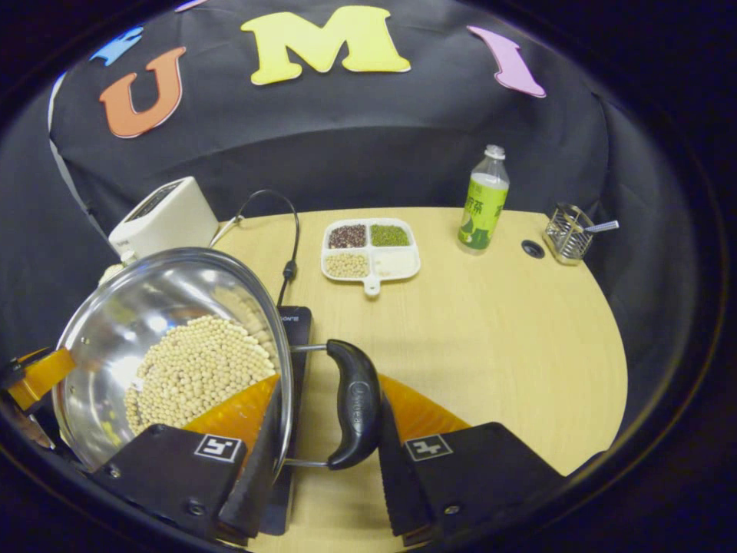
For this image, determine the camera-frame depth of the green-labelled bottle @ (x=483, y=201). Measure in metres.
0.338 metres

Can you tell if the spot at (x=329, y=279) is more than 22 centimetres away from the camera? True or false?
true

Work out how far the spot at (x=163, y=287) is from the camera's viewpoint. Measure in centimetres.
19.1 centimetres

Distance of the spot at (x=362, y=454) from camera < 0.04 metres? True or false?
false

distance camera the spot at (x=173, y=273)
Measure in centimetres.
19.1 centimetres

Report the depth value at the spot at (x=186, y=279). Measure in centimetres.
19.6 centimetres

